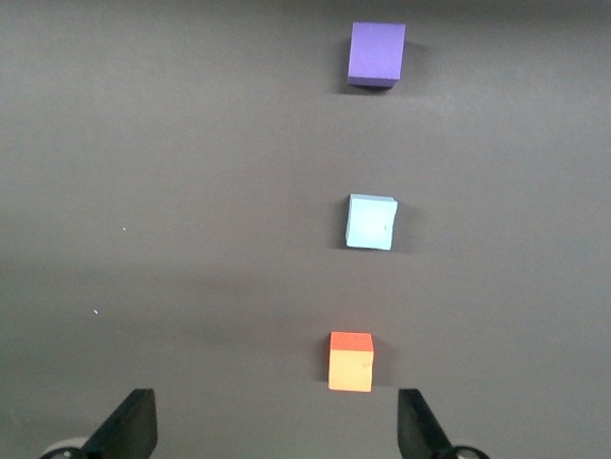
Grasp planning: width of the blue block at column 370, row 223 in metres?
0.063 m

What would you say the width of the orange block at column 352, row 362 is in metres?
0.062 m

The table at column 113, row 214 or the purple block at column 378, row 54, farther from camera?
The table

